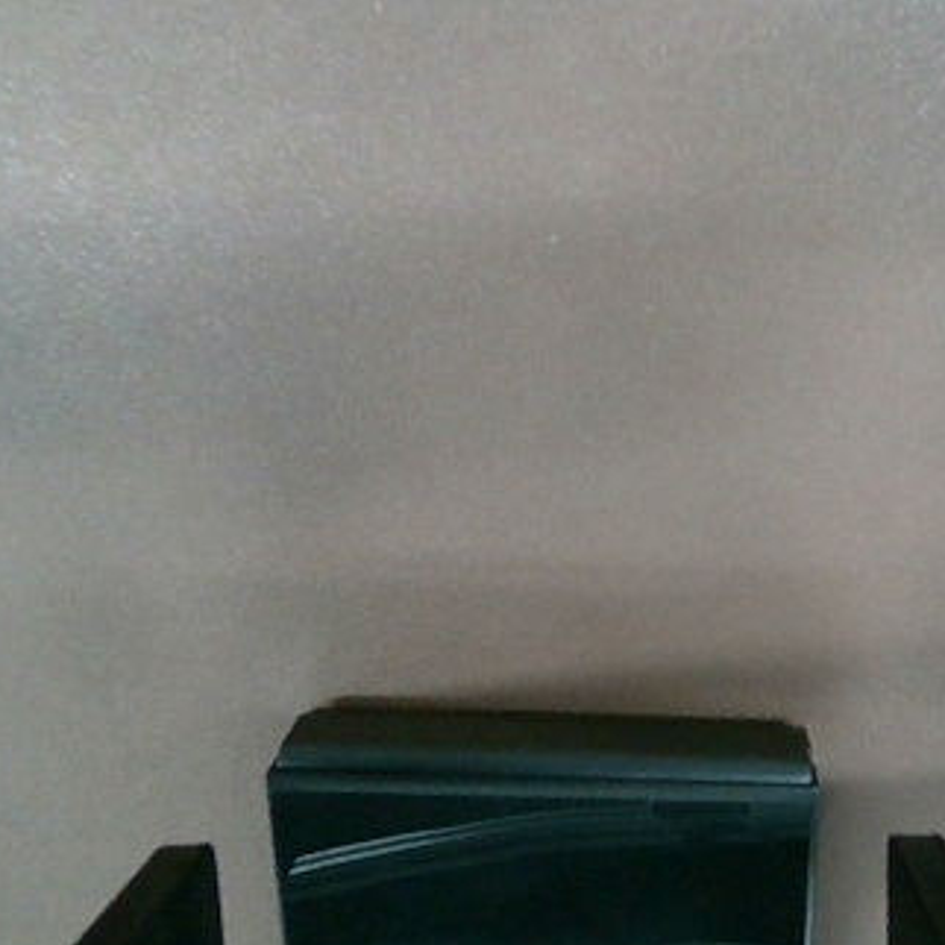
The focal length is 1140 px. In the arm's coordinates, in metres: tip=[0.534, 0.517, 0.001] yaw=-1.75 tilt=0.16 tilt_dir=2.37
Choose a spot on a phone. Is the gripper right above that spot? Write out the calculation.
Phone: at (544, 943)
Going straight down, the gripper lands at: (554, 861)
Offset right in the image ~ 0.000 m
Offset up in the image ~ -0.001 m
Image right, in the arm's axes = (cos(yaw), sin(yaw)) = (cos(-1.75), sin(-1.75)) = (-0.178, -0.984)
Image up, in the arm's axes = (-sin(yaw), cos(yaw)) = (0.984, -0.178)
Move = offset right * image right + offset up * image up = 0.000 * (-0.178, -0.984) + (-0.001) * (0.984, -0.178) = (-0.001, 0.000) m
Goal = tip + move = (0.534, 0.517) + (-0.001, 0.000) = (0.533, 0.517) m
Distance to move = sqrt((-0.001)**2 + 0.000**2) = 0.001 m
Lined up (within 0.02 m)? 0.001 < 0.02, so yes
